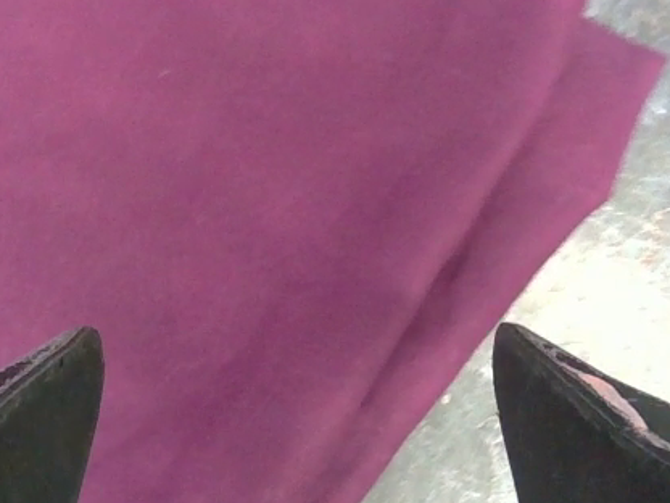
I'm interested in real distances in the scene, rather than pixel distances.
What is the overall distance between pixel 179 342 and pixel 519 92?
0.410 ft

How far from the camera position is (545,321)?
27.4 centimetres

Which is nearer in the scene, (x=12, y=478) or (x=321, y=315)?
(x=12, y=478)

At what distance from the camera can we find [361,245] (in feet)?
0.650

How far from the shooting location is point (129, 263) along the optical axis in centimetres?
20.9

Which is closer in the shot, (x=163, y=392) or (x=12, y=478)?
(x=12, y=478)

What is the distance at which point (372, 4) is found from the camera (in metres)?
0.217

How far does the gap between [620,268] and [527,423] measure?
0.549ft

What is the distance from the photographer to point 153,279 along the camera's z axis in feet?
0.681

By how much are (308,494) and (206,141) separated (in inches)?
4.11

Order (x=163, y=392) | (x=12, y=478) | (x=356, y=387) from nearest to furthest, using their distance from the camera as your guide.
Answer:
(x=12, y=478), (x=356, y=387), (x=163, y=392)

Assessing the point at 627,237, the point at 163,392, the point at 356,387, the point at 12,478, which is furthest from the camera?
the point at 627,237

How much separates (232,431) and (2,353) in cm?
8.5

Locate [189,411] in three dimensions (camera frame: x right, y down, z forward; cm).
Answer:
(-4.2, 4.6, 19.8)

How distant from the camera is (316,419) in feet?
0.601

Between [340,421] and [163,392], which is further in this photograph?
[163,392]

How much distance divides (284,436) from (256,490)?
0.052 ft

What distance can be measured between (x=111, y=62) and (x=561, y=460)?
6.67 inches

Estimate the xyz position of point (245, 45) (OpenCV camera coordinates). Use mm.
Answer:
(-27, -62, 211)

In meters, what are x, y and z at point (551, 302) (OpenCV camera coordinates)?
(0.084, 0.020, 0.274)

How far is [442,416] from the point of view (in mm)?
274

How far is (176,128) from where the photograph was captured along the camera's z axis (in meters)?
0.207

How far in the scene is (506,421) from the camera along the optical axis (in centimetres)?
13.9
